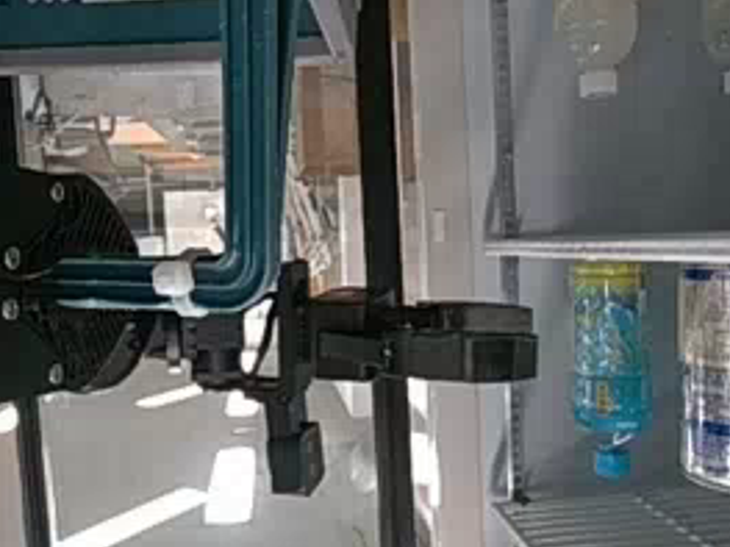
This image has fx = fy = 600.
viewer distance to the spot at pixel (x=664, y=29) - 27.5 inches
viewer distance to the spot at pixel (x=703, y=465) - 14.1 inches
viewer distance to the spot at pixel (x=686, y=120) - 27.8 inches
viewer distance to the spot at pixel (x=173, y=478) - 32.9 inches
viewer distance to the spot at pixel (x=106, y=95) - 34.6 inches
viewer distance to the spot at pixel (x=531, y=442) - 27.1 inches
